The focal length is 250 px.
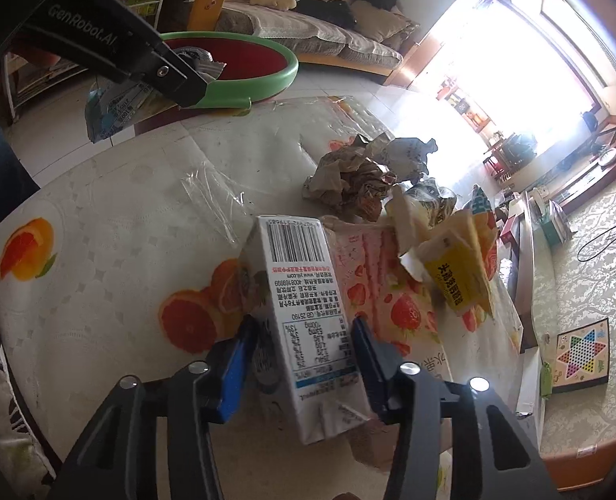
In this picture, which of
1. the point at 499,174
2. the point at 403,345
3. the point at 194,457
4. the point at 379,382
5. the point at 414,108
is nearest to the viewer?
the point at 194,457

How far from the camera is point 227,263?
0.15 meters

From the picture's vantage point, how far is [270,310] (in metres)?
0.10

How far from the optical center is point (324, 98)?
0.987 feet

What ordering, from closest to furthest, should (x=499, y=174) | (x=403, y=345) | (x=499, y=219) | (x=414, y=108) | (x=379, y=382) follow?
(x=379, y=382), (x=403, y=345), (x=499, y=219), (x=414, y=108), (x=499, y=174)

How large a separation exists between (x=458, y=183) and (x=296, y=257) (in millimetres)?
1900

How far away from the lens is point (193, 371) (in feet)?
0.23

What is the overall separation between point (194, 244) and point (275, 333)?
0.09 meters

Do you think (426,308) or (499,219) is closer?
(426,308)

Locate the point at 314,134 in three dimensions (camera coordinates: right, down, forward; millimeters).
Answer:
(8, -126, 246)

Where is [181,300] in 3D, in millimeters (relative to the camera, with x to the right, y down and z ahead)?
(-73, 28, 127)

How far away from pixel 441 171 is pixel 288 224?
68.38 inches

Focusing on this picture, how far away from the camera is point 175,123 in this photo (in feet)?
0.59

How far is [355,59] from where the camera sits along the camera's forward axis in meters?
1.30

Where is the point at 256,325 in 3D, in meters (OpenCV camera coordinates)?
(-0.023, 0.035, 0.106)

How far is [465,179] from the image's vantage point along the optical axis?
5.489ft

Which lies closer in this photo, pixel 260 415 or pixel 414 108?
pixel 260 415

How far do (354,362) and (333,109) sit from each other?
311 millimetres

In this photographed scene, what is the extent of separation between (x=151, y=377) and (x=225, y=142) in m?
0.19

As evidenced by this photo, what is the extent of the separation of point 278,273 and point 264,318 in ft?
0.07

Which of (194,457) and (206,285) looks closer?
(194,457)

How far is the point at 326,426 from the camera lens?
0.259 feet

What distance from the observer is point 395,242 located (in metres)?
0.15
